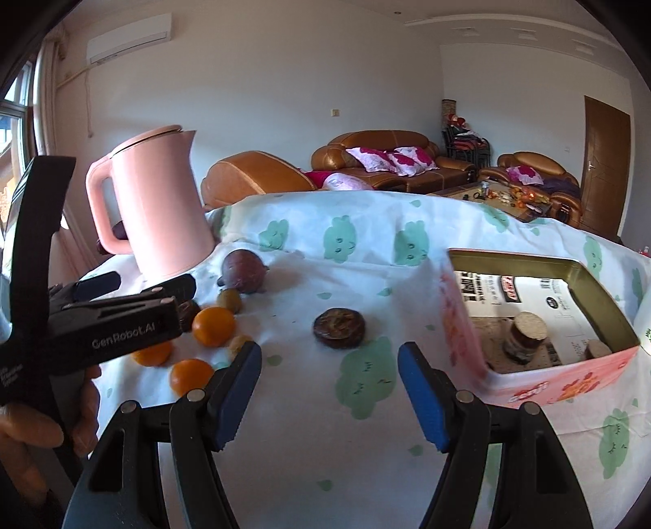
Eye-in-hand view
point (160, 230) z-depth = 289 millimeters
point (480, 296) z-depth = 223 millimeters
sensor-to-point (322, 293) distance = 258 millimeters
